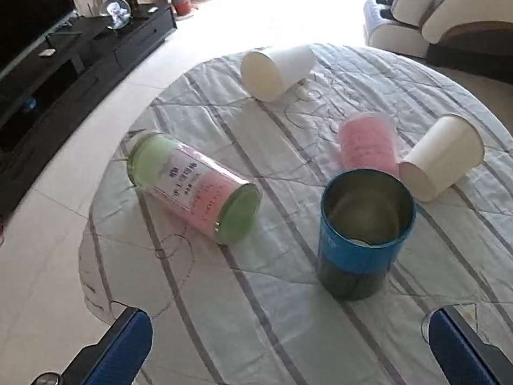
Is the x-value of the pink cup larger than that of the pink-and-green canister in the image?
yes
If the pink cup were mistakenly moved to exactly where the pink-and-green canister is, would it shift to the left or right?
left
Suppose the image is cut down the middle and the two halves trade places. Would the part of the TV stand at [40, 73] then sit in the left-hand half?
no
